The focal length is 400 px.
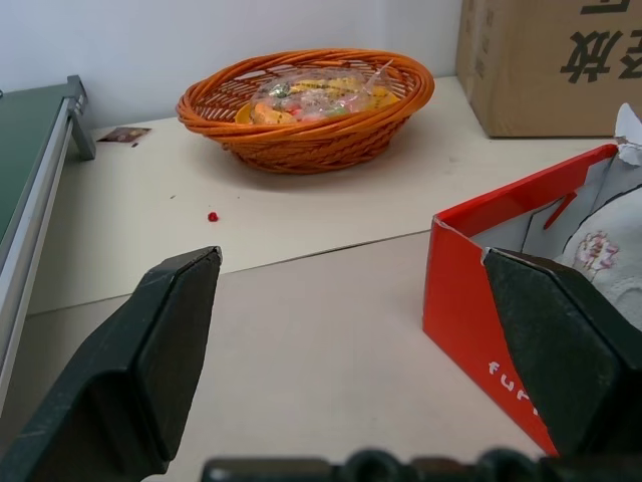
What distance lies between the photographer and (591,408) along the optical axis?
65 millimetres

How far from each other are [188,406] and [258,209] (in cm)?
29.9

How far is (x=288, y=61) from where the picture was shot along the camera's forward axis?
542mm

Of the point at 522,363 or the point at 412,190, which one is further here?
the point at 412,190

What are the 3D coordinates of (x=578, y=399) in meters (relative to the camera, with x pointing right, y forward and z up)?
(0.044, 0.067, -0.027)

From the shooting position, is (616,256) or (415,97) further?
(415,97)

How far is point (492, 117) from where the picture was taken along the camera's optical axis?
440 mm

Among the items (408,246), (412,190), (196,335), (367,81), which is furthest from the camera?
(367,81)

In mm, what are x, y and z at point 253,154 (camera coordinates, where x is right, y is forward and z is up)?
(-66, 391, 86)

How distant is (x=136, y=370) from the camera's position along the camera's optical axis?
0.197ft

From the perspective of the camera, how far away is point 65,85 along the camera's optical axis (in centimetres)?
52.0

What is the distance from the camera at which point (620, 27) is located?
1.235 ft

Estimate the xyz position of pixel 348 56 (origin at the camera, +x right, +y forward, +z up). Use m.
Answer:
(0.038, 0.528, 0.247)

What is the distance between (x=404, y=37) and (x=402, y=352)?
1.791ft

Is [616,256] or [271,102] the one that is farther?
[271,102]

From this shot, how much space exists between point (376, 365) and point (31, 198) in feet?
0.84

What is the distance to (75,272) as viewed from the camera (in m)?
0.31

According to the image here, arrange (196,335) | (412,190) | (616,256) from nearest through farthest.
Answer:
(196,335)
(616,256)
(412,190)

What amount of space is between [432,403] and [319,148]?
0.813 ft

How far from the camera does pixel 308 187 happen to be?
395 millimetres

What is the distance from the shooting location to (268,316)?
0.858 ft

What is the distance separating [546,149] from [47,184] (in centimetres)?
47.3

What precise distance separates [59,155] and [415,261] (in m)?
0.33
